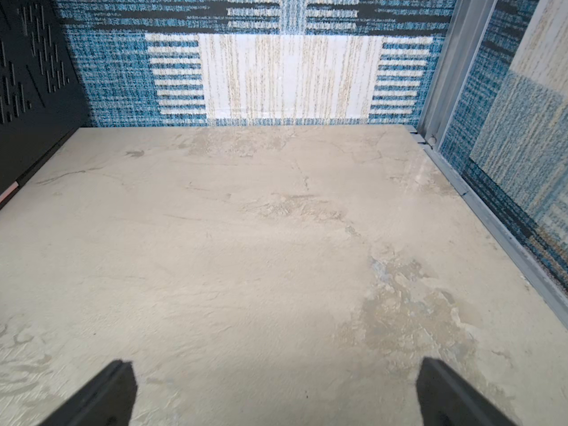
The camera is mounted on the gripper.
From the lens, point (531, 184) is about 0.336 meters away.
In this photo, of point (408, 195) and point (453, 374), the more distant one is point (408, 195).
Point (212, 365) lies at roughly 0.196 meters from the camera.
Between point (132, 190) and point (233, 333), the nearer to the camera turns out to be point (233, 333).
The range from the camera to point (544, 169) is 0.319 meters.
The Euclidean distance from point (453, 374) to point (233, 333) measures 0.155 meters.
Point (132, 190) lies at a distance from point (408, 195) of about 0.300 meters.
